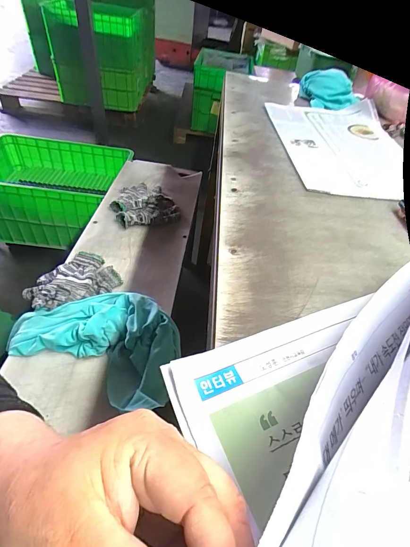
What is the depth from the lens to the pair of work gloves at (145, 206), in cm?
102.3
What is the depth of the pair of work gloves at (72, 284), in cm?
76.0
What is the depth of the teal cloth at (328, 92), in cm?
80.8
